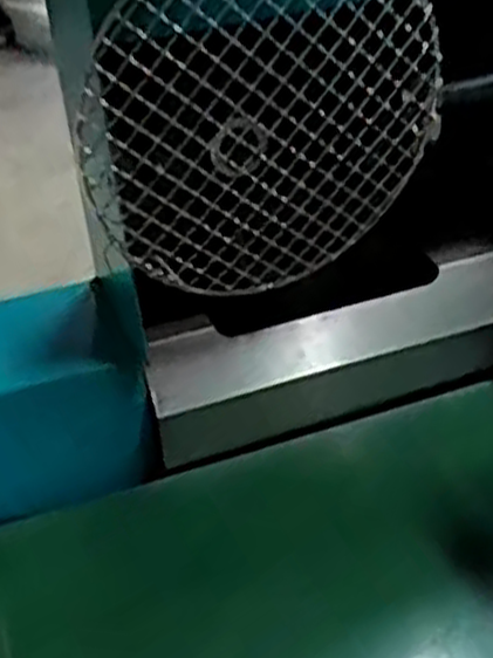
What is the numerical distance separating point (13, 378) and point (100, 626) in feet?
0.57

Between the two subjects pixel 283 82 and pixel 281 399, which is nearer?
pixel 283 82

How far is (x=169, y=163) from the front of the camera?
1.661 feet

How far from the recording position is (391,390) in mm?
681

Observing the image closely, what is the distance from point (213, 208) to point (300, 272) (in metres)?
0.08

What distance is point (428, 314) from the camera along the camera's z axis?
0.67 metres

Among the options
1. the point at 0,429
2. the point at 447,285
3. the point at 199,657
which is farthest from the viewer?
the point at 447,285

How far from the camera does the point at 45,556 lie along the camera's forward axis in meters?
0.57

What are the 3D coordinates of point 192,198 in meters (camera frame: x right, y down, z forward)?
(-0.030, -0.073, 0.525)

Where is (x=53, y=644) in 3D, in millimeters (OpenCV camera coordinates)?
(-115, 188, 538)

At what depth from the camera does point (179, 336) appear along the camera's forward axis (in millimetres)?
632

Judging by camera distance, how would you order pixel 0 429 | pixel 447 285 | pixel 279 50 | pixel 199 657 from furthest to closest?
1. pixel 447 285
2. pixel 0 429
3. pixel 199 657
4. pixel 279 50

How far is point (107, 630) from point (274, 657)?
10.3 cm

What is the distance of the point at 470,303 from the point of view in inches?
26.50

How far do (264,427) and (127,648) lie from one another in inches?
7.51

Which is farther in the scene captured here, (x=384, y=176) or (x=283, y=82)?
(x=384, y=176)

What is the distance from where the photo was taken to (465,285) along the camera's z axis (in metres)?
0.67

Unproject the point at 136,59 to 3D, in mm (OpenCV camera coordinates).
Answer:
(-54, -131, 463)

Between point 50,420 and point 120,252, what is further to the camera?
point 50,420

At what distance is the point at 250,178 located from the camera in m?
0.53

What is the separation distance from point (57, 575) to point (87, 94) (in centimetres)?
28.8

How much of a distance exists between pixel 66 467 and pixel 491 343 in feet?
1.06

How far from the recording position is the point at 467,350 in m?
0.69
